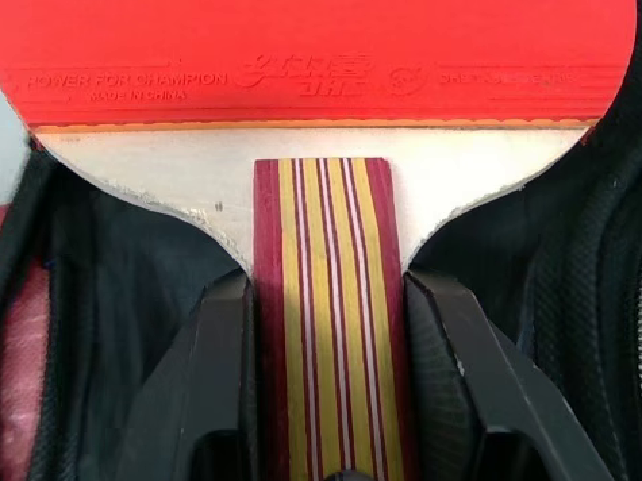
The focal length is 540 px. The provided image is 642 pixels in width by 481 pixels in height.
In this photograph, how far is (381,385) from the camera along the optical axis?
0.259 ft

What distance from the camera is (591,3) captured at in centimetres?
11.4

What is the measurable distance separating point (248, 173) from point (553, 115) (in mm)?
62

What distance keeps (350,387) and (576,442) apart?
29 millimetres

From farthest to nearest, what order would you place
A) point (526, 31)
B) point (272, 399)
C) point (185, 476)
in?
point (526, 31) → point (272, 399) → point (185, 476)

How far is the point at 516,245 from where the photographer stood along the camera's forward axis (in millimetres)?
121

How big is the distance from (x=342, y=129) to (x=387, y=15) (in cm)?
2.5

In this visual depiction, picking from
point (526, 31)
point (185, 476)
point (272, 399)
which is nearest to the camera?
point (185, 476)

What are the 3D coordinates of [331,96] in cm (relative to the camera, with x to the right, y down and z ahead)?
(0.2, -2.8, 10.2)

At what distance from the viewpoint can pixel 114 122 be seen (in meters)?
0.098

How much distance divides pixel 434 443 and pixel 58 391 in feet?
0.238

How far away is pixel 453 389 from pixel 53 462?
2.98 inches

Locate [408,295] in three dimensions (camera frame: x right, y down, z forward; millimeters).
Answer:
(14, 9, 86)

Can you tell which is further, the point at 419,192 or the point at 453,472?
the point at 419,192

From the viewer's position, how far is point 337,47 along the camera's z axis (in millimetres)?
104

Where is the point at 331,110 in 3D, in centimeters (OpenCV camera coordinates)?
(0.2, -2.5, 10.2)

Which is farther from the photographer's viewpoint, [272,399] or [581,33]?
[581,33]

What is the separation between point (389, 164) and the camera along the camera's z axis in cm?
10.1

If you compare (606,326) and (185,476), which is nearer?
(185,476)

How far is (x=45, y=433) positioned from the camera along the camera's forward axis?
0.097 meters

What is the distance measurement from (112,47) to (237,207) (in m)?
0.040

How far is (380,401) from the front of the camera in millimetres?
78

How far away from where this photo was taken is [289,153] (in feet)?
0.326
